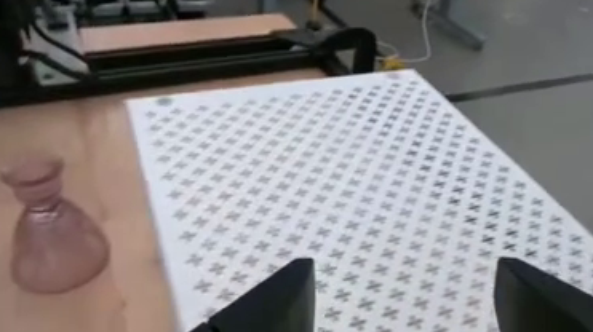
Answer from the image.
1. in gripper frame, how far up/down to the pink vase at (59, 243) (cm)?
down 10.9
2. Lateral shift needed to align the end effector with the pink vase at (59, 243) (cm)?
left 21.9
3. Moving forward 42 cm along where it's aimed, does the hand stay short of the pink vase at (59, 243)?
No.
